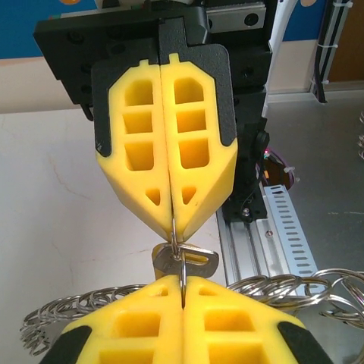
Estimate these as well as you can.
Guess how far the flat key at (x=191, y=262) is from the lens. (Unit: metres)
Approximately 0.111 m.

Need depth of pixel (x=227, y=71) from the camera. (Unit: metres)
Approximately 0.107 m.

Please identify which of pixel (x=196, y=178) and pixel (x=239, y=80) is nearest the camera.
Pixel (x=196, y=178).

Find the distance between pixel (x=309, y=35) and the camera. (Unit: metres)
Approximately 0.677 m.

